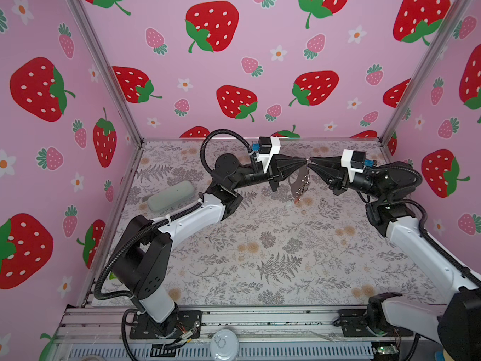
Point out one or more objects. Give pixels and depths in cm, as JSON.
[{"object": "white round knob", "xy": [224, 344], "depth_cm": 67.7}, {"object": "aluminium front rail", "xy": [81, 324], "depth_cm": 76.9}]
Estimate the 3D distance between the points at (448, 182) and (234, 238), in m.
0.759
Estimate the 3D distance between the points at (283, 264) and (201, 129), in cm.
71.4
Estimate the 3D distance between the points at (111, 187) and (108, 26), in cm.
58.7
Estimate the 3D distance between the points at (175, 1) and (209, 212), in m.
0.690
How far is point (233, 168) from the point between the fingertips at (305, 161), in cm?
19.3
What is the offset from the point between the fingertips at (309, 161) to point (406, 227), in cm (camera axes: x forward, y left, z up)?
-11.5, -17.7, -14.2
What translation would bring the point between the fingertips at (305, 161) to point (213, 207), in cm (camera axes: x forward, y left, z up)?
-6.1, 22.6, -10.9
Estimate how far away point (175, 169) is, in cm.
113.5
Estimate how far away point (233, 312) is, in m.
0.787
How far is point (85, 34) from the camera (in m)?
0.855
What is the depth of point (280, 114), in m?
1.176
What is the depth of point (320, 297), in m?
0.809
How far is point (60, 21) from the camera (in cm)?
76.6
